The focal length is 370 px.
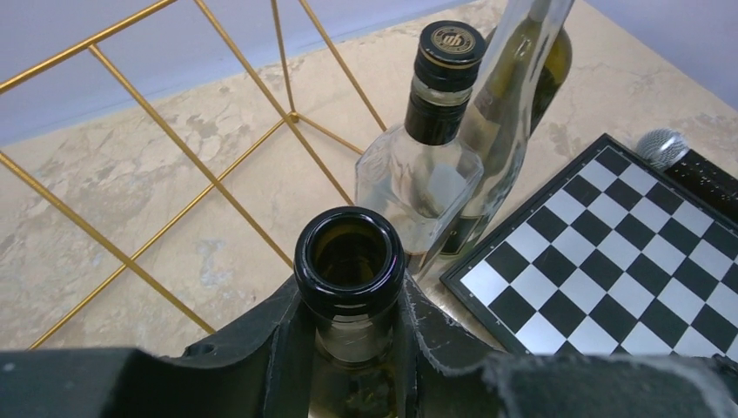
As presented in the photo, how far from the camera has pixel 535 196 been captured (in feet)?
1.43

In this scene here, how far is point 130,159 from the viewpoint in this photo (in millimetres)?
453

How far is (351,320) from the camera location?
0.320 ft

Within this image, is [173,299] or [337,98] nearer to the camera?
[173,299]

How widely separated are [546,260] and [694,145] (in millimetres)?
327

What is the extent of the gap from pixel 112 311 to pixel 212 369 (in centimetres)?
41.7

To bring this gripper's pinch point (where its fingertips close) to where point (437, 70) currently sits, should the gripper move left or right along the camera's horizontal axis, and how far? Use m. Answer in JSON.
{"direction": "right", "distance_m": 0.034}

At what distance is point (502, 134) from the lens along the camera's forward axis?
25.0cm

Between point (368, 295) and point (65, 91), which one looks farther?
point (65, 91)

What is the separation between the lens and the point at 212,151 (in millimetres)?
465

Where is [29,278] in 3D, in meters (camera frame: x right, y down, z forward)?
(-0.349, 0.066, 0.373)

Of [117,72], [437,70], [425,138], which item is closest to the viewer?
[437,70]

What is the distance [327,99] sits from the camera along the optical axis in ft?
1.71

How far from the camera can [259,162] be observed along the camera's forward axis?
461 mm

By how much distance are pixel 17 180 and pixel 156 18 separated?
0.826 feet

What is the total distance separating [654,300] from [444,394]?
1.472ft

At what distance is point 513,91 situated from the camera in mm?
227

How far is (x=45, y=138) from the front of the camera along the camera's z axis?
1.517ft

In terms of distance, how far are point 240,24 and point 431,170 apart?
0.46m

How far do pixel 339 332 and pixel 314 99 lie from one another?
465 millimetres

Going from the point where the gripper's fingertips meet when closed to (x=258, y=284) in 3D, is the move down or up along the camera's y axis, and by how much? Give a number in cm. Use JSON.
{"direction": "down", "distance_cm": 5.0}

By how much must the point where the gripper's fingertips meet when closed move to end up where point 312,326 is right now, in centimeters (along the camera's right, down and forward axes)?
(-0.6, 0.2, -6.2)

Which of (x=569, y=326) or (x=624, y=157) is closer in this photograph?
(x=569, y=326)

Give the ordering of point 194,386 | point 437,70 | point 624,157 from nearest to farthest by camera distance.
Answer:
point 194,386, point 437,70, point 624,157

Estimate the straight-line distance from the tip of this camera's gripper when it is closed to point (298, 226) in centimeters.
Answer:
28.2

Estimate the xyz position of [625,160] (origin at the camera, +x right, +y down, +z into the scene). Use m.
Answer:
(0.317, -0.065, 0.468)

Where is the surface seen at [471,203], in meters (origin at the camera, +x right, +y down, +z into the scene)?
(0.077, -0.007, 0.298)
